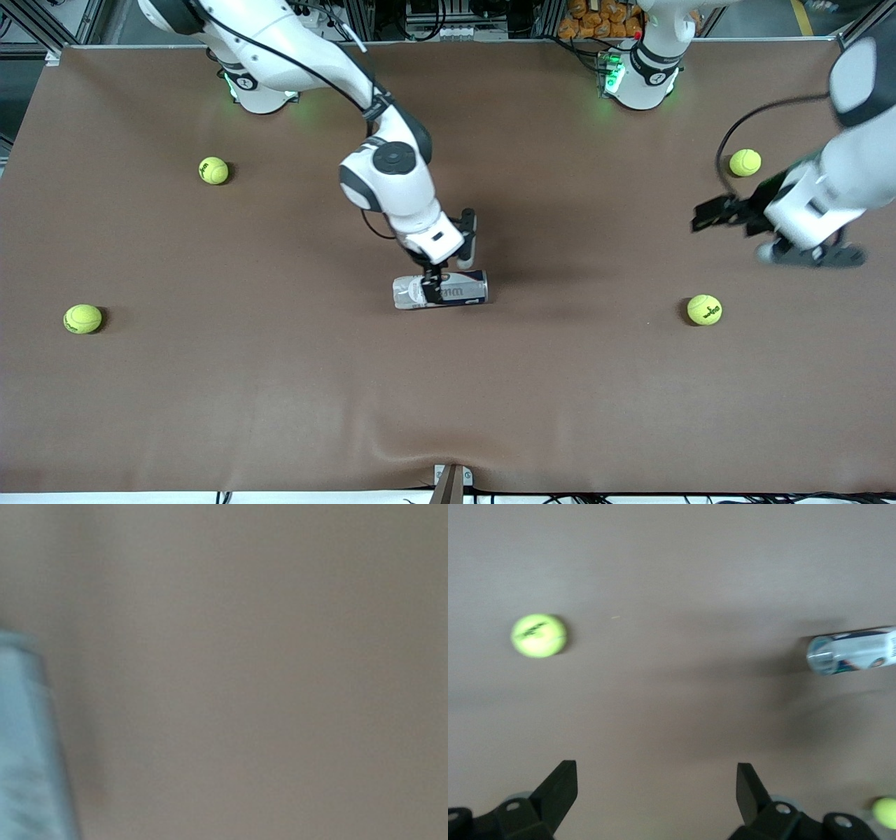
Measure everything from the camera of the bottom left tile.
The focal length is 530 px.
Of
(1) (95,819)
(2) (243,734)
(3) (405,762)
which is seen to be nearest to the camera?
(1) (95,819)

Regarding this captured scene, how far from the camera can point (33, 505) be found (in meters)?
0.275

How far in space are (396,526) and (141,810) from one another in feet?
0.801

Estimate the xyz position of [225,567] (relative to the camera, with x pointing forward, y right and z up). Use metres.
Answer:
(0.314, 0.000, 0.058)

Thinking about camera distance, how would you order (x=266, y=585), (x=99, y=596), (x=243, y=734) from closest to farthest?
1. (x=99, y=596)
2. (x=243, y=734)
3. (x=266, y=585)

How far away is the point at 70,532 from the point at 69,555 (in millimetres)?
13

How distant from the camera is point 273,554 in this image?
329 mm

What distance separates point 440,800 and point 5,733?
11.10 inches

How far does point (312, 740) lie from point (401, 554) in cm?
13.8

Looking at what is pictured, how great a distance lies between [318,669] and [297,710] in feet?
0.095

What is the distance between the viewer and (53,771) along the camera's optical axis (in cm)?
20.0

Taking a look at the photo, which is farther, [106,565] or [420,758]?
[420,758]

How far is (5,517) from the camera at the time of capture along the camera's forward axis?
0.268 meters

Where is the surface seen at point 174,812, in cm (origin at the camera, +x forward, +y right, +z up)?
(27.7, -2.6, -7.6)

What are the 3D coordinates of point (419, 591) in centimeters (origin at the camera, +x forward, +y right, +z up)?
(36.9, 12.4, 5.0)

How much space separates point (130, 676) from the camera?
0.280 metres

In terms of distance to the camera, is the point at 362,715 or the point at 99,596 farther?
the point at 362,715

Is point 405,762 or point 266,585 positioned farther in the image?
point 405,762

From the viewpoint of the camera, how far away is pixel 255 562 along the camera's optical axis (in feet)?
1.060

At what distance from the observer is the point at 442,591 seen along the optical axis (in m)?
0.376

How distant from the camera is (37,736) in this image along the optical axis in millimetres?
196

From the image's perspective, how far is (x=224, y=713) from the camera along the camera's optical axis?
29.9 centimetres

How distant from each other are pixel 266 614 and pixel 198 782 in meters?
0.106
